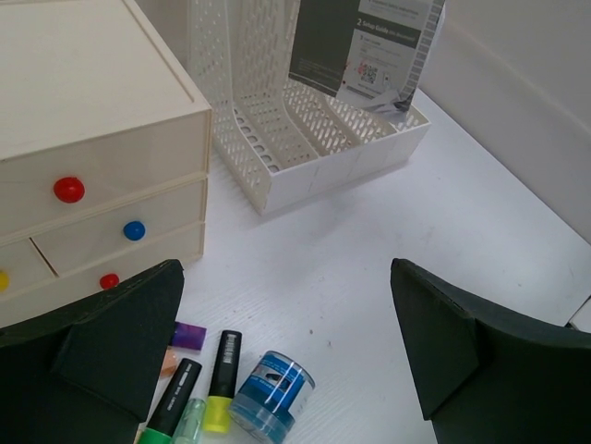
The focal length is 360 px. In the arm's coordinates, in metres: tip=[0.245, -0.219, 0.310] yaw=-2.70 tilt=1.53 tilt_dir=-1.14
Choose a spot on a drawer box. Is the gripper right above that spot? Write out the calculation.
Drawer box: pixel (183, 245)
Where the gripper would land: (231, 398)
Offset right in the picture ~ -0.075 m
Offset up in the picture ~ 0.158 m
Picture right, in the arm's axes = (cos(yaw), sin(yaw)) = (cos(-2.70), sin(-2.70)) = (-0.904, -0.427)
Picture up, in the arm's axes = (-sin(yaw), cos(yaw)) = (0.427, -0.904)
Move = offset right * picture right + offset up * picture up = -0.075 * (-0.904, -0.427) + 0.158 * (0.427, -0.904) = (0.135, -0.111) m
Target = tip + move = (0.245, -0.219) + (0.135, -0.111) = (0.380, -0.330) m
Distance to move = sqrt(0.135**2 + (-0.111)**2) = 0.175 m
Lined up (within 0.02 m)? 0.175 >= 0.02, so no
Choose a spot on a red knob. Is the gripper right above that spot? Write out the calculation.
Red knob: pixel (68, 190)
Where the gripper would land: (231, 398)
Offset right in the picture ~ -0.139 m
Offset up in the picture ~ 0.096 m
Picture right, in the arm's axes = (cos(yaw), sin(yaw)) = (cos(-2.70), sin(-2.70)) = (-0.904, -0.427)
Picture up, in the arm's axes = (-sin(yaw), cos(yaw)) = (0.427, -0.904)
Move = offset right * picture right + offset up * picture up = -0.139 * (-0.904, -0.427) + 0.096 * (0.427, -0.904) = (0.167, -0.027) m
Target = tip + move = (0.245, -0.219) + (0.167, -0.027) = (0.412, -0.246) m
Distance to move = sqrt(0.167**2 + (-0.027)**2) = 0.169 m
Lined up (within 0.02 m)? 0.169 >= 0.02, so no
